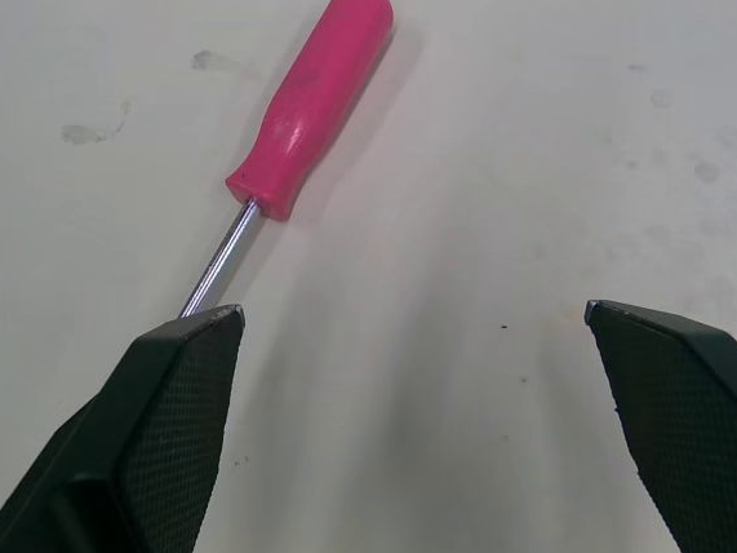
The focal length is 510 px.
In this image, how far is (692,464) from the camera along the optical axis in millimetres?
71

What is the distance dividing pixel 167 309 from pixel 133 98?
0.08 meters

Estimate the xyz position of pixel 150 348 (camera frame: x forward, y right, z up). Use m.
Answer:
(0.072, -0.031, -0.010)

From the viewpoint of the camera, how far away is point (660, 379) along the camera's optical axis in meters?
0.08

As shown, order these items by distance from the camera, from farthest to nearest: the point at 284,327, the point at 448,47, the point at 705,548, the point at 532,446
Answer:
the point at 448,47 → the point at 284,327 → the point at 532,446 → the point at 705,548

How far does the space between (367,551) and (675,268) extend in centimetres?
10.7

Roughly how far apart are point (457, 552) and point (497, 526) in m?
0.01

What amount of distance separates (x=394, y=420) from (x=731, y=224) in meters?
0.11

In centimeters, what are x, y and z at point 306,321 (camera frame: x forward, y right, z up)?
(14.1, -1.7, -1.2)

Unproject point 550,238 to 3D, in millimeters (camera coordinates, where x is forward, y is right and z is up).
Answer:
(142, 51, 11)

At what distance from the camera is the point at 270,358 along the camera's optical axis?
13.9cm

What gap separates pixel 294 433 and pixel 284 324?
0.096ft

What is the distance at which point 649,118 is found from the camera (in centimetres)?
15.1

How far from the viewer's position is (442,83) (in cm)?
16.2

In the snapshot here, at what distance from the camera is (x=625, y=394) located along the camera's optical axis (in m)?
0.09

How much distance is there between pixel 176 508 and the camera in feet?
0.22

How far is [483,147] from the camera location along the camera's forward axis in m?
0.15

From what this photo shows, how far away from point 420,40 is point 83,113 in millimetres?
119

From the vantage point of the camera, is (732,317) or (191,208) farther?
(191,208)

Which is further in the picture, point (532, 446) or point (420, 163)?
point (420, 163)

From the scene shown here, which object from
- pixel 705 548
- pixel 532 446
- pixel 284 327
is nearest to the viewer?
pixel 705 548

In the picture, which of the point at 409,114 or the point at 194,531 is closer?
the point at 194,531

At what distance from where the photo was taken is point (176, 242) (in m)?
0.15
